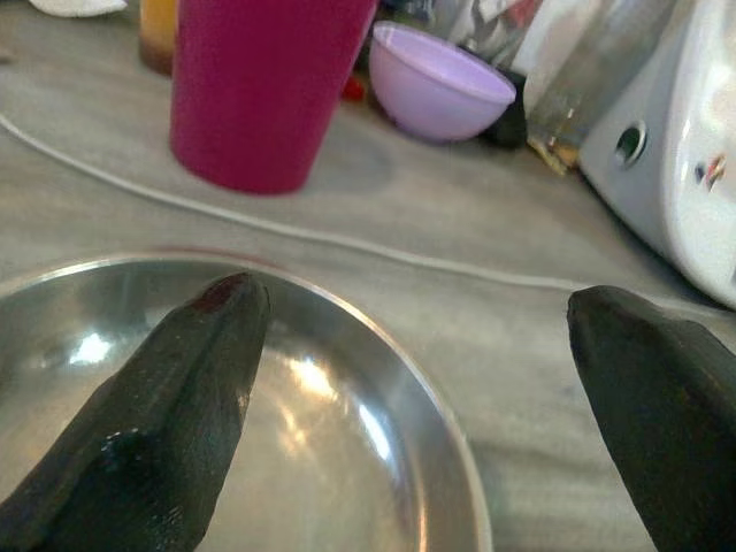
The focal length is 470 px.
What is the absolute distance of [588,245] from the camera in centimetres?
39.1

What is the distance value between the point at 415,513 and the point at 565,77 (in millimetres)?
509

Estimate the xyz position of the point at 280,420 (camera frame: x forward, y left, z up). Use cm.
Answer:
(15.3, 2.9, -5.0)

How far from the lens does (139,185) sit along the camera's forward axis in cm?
22.6

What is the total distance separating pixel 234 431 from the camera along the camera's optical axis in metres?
0.08

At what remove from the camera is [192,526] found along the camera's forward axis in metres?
0.07

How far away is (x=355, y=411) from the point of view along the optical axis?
0.530ft

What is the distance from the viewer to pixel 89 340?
148 mm

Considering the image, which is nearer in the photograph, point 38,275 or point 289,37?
point 38,275

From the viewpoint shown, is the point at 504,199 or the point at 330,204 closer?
the point at 330,204

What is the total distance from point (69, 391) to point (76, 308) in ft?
0.08

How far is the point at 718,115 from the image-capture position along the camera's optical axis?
0.37 meters

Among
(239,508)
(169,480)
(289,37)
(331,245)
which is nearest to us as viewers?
(169,480)

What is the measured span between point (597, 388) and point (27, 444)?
0.14 m

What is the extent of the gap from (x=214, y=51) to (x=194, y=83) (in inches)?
0.86

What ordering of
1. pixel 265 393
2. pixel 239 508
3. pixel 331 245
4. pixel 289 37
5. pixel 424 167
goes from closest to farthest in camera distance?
1. pixel 239 508
2. pixel 265 393
3. pixel 289 37
4. pixel 331 245
5. pixel 424 167

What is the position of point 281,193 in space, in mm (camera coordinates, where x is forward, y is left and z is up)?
(265, 49, 44)

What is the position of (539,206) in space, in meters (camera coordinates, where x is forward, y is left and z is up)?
(0.415, -0.155, 0.057)

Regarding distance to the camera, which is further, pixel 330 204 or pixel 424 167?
pixel 424 167

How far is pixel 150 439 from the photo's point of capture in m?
0.06

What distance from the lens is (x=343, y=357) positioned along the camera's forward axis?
16.7cm

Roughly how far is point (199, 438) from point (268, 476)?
0.08m
